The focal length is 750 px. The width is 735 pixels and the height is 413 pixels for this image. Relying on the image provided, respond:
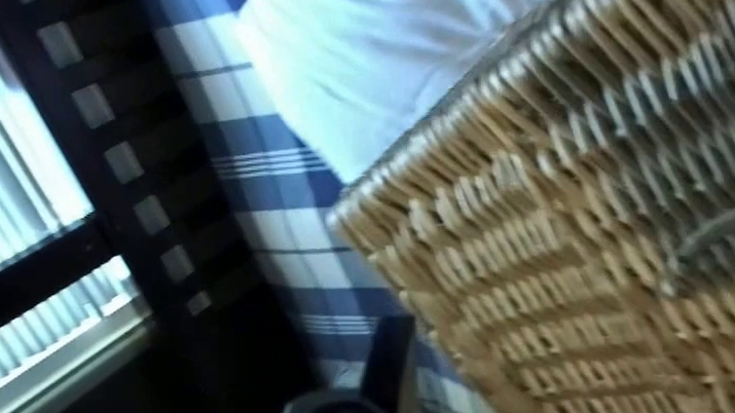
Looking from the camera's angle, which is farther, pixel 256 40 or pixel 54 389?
pixel 54 389

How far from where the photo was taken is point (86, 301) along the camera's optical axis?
4.559ft

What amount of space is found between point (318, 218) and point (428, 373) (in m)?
0.316

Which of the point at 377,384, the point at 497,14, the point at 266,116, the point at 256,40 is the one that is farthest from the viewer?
the point at 266,116

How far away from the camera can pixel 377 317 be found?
1.291 m

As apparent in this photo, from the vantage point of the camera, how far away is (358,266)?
49.28 inches

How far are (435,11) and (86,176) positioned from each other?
76.5 cm

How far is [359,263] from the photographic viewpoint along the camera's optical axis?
1248 millimetres

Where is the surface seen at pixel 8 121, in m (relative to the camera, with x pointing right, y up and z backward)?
(-0.556, 0.129, -1.287)

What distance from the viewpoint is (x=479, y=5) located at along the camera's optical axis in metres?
0.731

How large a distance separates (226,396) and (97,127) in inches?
21.81

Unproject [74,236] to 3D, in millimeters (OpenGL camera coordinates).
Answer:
(-473, -53, -1311)

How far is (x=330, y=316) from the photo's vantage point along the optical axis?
1.380m

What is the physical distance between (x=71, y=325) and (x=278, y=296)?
35.2 centimetres

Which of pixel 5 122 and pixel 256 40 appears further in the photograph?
pixel 5 122

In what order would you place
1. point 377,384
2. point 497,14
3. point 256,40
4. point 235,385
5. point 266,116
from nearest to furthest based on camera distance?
point 377,384, point 497,14, point 256,40, point 266,116, point 235,385

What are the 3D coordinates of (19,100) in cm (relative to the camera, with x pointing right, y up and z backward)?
(-53.0, 16.0, -126.5)

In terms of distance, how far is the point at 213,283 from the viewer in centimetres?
148.6

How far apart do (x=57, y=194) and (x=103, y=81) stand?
0.667 ft

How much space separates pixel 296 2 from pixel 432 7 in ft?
0.631

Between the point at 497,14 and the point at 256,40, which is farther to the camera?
the point at 256,40

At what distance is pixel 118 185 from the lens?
1349mm

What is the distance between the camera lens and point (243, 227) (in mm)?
1431
